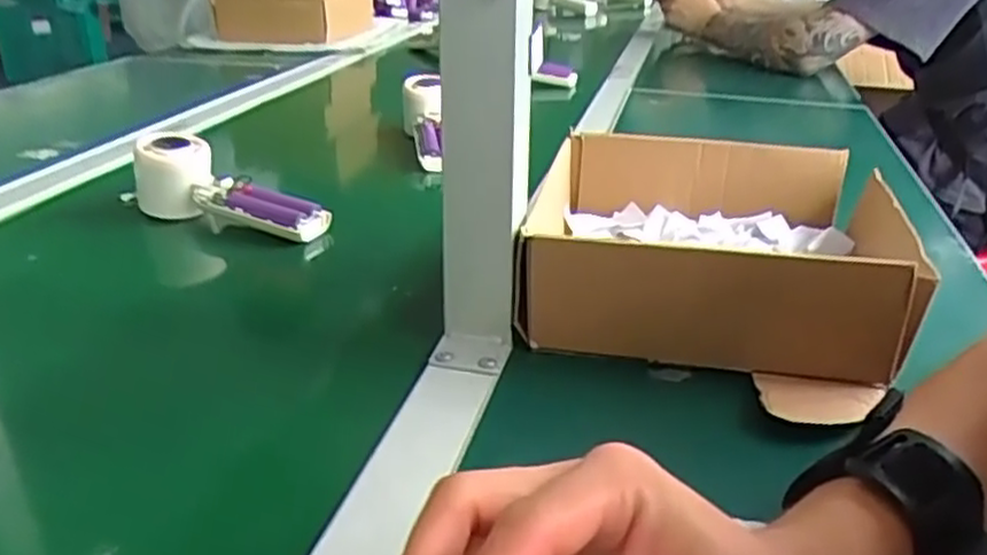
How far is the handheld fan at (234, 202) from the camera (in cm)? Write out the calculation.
Opposite edges: (133, 166), (332, 217)
Physical span ≈ 16.1 cm
Span in pixels = √((332 - 133)² + (217 - 166)²) = 205 px
Focal length ≈ 800 px
Distance = focal length · physical span / span in pixels = 800 · 16.1 / 205 = 62.8 cm
